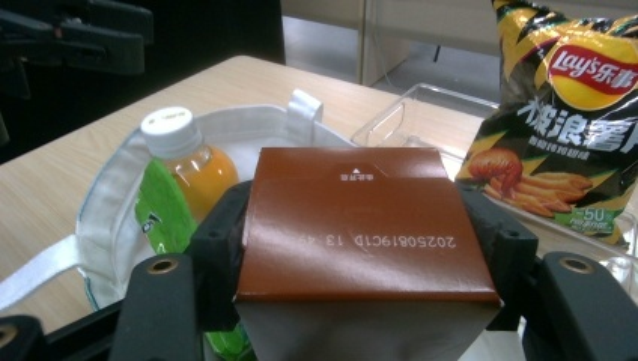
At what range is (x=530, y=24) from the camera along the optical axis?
0.253m

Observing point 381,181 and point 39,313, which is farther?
point 39,313

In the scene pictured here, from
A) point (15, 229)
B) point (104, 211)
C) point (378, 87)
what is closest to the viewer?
point (104, 211)

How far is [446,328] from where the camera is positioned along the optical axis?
0.074m

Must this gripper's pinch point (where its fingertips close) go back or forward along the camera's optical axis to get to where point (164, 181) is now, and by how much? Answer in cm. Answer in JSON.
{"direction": "forward", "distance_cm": 4.3}

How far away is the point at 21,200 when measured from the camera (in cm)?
38.1

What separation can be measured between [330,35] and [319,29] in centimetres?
17.8

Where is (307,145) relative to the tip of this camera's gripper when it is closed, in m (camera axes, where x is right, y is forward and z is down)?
(-0.018, 0.145, -0.035)

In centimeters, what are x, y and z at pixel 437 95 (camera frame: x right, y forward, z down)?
(14.3, 39.5, -10.4)

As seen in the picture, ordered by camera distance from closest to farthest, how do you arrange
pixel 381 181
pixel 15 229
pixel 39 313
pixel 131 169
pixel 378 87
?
pixel 381 181, pixel 131 169, pixel 39 313, pixel 15 229, pixel 378 87

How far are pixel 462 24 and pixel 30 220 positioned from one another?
5.185ft

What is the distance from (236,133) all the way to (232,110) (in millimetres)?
20

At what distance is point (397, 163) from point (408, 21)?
166.1cm

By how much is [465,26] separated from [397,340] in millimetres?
1623

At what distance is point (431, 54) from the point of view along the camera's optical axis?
221.9 centimetres

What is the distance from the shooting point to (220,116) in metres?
0.257

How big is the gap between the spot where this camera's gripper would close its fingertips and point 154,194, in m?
0.106

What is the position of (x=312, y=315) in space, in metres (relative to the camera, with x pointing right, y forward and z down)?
(-0.001, 0.070, 0.029)

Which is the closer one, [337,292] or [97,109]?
[337,292]

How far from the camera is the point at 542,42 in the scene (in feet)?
0.809

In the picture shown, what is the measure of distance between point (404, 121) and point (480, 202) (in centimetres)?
34.1

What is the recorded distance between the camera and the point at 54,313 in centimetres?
27.7

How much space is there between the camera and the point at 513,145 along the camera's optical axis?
0.912 ft

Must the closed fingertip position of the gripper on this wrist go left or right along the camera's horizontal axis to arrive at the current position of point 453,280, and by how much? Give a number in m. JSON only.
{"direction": "right", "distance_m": 0.019}

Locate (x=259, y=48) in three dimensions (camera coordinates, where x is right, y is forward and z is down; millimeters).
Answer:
(-274, 1507, -611)

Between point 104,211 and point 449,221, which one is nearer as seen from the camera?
point 449,221

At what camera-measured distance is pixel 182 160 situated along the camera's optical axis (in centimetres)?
18.9
